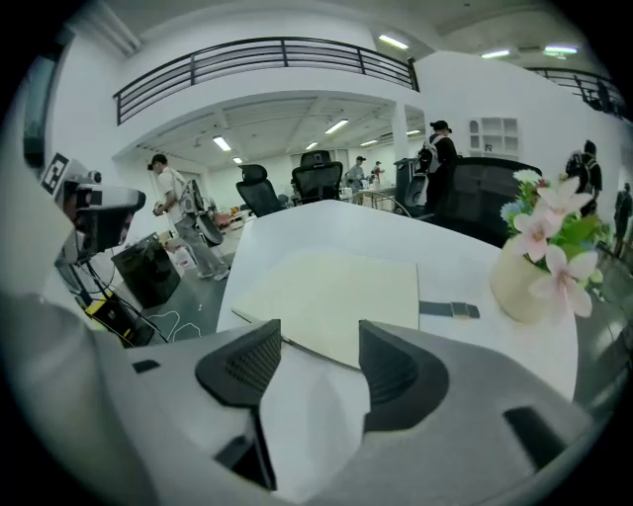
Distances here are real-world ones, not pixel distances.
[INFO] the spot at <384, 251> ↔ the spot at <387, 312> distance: 17.3 cm
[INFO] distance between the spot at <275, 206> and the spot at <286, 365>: 134.6 cm
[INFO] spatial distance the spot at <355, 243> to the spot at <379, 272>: 13.5 cm
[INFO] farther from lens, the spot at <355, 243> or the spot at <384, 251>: The spot at <355, 243>
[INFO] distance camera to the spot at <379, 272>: 25.9 cm
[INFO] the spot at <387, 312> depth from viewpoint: 18.1 cm
